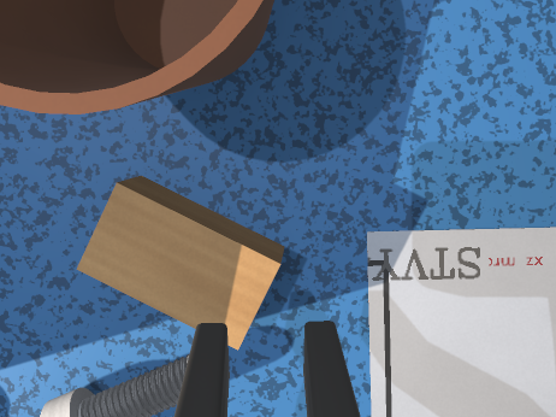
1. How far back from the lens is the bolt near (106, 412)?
Looks like 6.6 in.
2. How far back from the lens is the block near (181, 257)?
Looks like 6.0 in.
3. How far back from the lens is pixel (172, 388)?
Looks like 6.5 in.
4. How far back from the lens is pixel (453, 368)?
Looks like 6.9 in.
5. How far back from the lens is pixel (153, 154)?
Looks like 6.8 in.
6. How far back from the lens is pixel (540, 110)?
Looks like 6.5 in.
